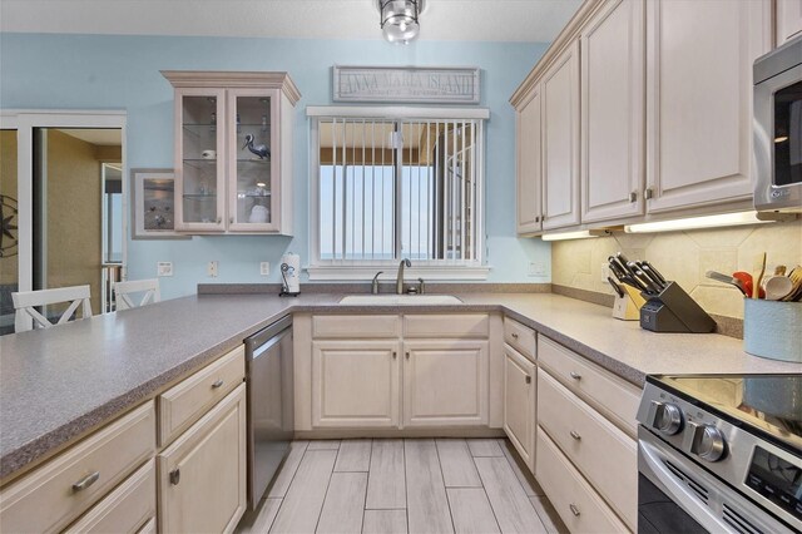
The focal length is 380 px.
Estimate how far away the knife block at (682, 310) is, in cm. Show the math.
Opposite edges: (639, 323), (716, 323)
Physical span ≈ 29.2 cm
Span in pixels = 716 - 639 = 77 px
Depth = focal length × physical span / span in pixels = 380 × 29.2 / 77 = 144.1 cm
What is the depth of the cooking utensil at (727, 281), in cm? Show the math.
Opposite edges: (705, 274), (748, 295)
Physical span ≈ 14.9 cm
Span in pixels = √((748 - 705)² + (295 - 274)²) = 48 px
Depth = focal length × physical span / span in pixels = 380 × 14.9 / 48 = 118.0 cm
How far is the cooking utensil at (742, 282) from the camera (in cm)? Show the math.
Opposite edges: (734, 272), (752, 296)
Physical span ≈ 9.3 cm
Span in pixels = √((752 - 734)² + (296 - 272)²) = 30 px
Depth = focal length × physical span / span in pixels = 380 × 9.3 / 30 = 117.8 cm
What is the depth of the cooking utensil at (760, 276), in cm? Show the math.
Opposite edges: (763, 253), (756, 299)
Physical span ≈ 14.6 cm
Span in pixels = √((763 - 756)² + (299 - 253)²) = 47 px
Depth = focal length × physical span / span in pixels = 380 × 14.6 / 47 = 118.0 cm
